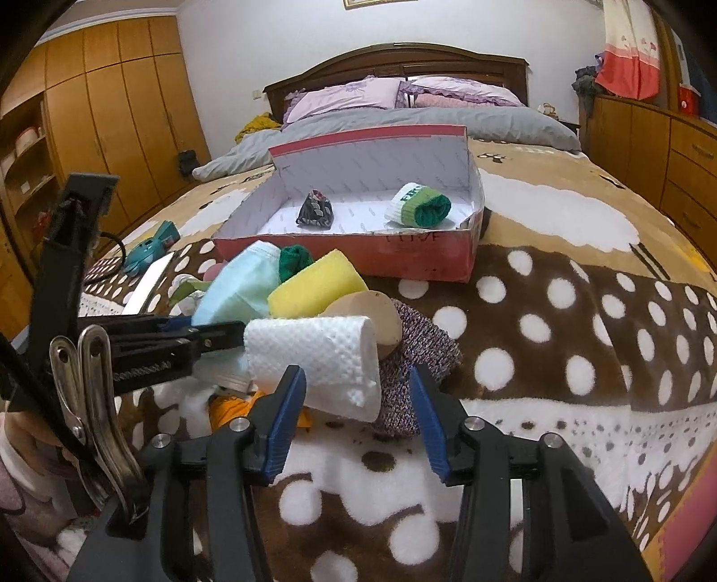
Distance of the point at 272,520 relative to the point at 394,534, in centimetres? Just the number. 6.9
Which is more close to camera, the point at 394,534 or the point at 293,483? point at 394,534
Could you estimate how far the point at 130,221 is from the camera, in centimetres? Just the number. 162.1
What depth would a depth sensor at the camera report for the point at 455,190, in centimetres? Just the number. 31.7
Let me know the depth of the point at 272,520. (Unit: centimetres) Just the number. 11.5
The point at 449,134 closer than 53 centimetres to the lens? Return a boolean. true
